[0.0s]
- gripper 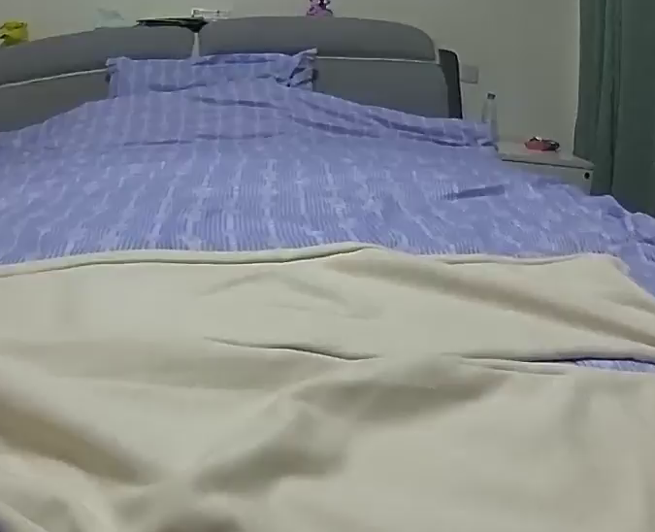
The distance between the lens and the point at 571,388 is 42.6 centimeters.
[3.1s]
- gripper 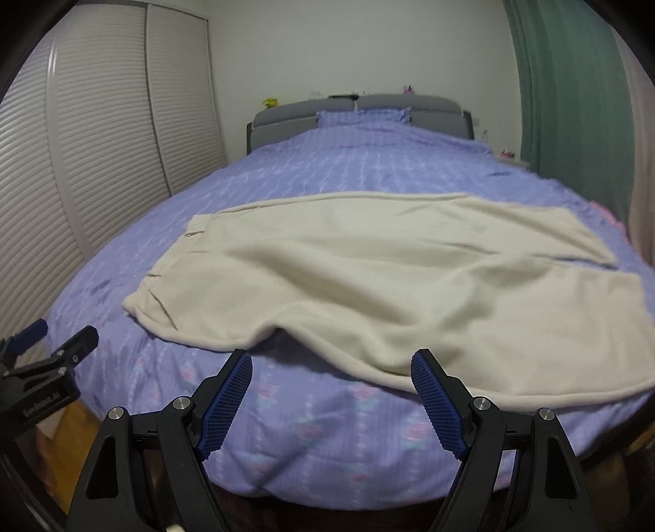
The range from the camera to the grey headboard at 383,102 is 161.3 centimeters.
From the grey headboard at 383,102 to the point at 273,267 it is 195.1 centimeters.
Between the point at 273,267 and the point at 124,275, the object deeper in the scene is the point at 124,275.
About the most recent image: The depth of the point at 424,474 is 16.6 centimeters.
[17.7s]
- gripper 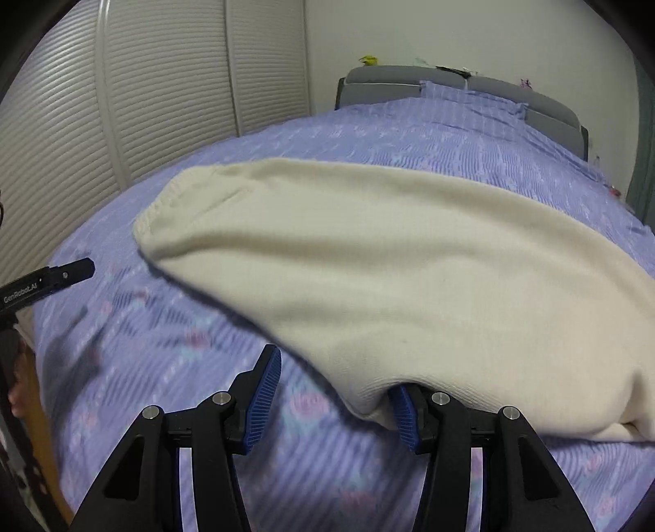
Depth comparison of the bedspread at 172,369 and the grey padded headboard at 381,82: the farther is the grey padded headboard.
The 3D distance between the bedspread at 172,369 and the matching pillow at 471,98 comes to 178.3 centimeters.
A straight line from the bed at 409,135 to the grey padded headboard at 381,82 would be 131.8 centimeters long.
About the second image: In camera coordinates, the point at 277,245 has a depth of 35.0 centimeters.
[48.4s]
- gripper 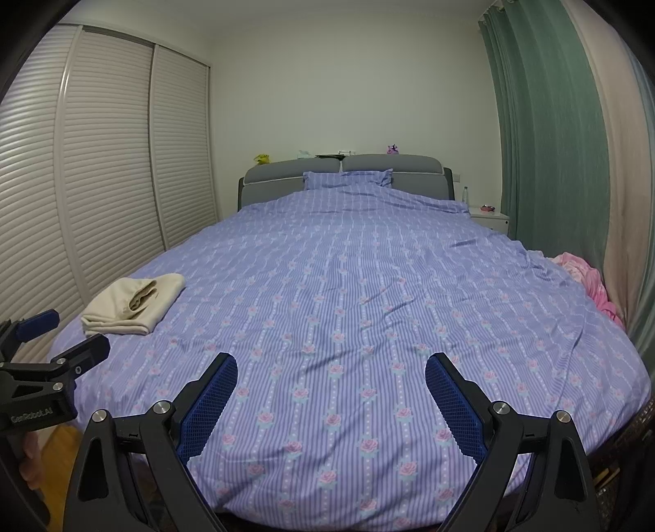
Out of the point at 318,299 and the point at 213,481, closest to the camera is the point at 213,481.
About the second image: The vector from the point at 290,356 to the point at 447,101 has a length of 227.4 centimeters.
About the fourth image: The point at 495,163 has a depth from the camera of 185.9 centimeters.
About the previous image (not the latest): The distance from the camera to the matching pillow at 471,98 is 106.4 centimeters.
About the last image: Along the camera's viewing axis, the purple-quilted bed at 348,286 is 64.7 centimeters out.
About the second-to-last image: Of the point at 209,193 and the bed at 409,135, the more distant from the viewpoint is the bed at 409,135.
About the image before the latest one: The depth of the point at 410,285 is 16.1 centimeters.
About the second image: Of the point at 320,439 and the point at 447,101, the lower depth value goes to the point at 320,439.
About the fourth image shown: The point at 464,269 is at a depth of 69.4 centimeters.
